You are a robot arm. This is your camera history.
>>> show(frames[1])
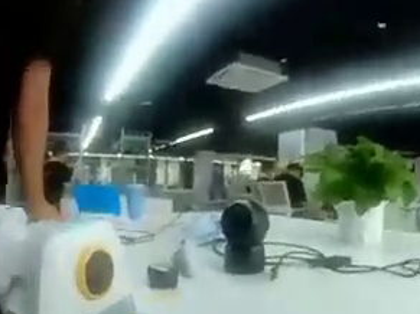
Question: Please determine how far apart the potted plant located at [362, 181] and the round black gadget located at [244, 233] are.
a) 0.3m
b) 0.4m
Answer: b)

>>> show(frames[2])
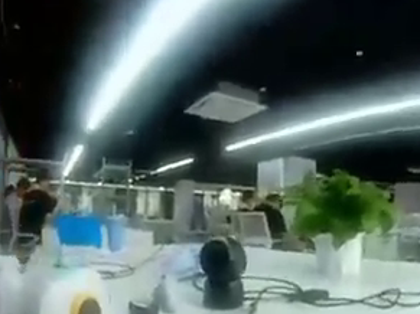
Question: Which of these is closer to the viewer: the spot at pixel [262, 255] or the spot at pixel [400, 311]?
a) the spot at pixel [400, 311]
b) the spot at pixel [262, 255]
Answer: a)

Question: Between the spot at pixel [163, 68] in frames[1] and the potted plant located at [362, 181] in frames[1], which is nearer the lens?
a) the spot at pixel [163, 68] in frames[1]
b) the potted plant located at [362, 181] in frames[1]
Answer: b)

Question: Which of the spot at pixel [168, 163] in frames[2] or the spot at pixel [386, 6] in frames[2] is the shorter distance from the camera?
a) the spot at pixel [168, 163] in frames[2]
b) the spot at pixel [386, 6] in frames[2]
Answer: b)

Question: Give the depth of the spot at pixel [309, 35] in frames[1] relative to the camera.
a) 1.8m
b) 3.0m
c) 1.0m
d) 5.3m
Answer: b)

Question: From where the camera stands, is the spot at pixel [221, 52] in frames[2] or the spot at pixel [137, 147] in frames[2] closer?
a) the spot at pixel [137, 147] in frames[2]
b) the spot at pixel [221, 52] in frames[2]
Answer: b)

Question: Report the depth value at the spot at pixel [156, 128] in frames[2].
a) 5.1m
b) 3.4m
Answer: a)

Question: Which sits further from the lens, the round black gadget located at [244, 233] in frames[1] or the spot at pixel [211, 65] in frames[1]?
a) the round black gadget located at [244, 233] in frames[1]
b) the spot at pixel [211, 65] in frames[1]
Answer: b)

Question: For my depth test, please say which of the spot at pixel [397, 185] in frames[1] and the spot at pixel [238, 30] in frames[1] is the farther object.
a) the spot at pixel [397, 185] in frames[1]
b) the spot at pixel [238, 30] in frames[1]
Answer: b)

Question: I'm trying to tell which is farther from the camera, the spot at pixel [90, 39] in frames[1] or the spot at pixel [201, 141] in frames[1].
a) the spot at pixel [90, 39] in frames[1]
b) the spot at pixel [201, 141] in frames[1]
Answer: b)

